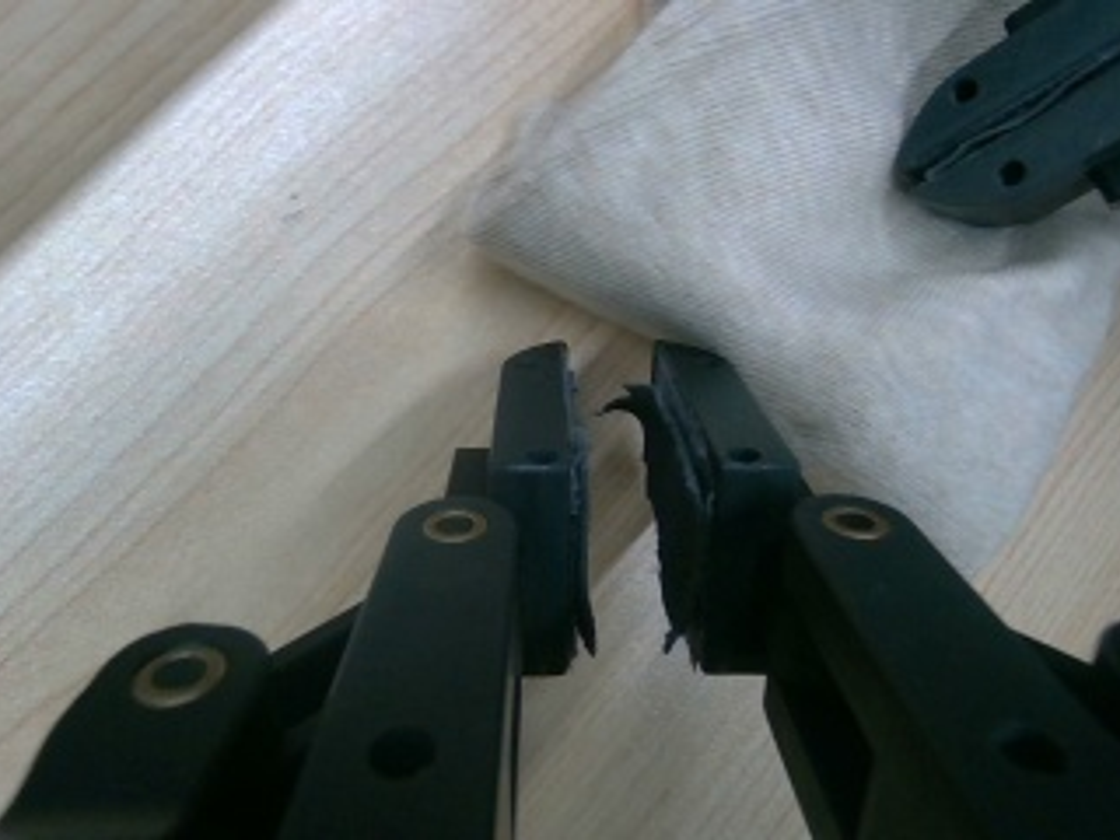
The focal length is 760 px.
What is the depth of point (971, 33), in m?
0.104
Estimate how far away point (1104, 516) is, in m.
0.126
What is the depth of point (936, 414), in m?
0.099
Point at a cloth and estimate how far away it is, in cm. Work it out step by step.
Location: (694, 201)
Edges: (634, 46), (1086, 370)
Size in pixels = sqrt((1086 - 634)**2 + (370 - 46)**2) = 556 px
Physical size ~ 7.8 cm
Distance from the camera = focal length * physical size / size in pixels = 760 * 7.8 / 556 = 10.7 cm
